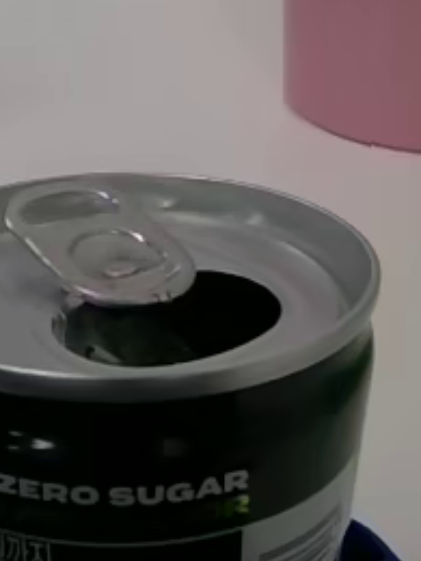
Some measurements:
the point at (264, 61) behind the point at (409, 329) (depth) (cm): 21.1
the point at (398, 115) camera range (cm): 39.1
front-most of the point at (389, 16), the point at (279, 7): point at (389, 16)
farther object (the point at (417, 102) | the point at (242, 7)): point at (242, 7)
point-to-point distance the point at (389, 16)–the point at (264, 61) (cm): 14.2
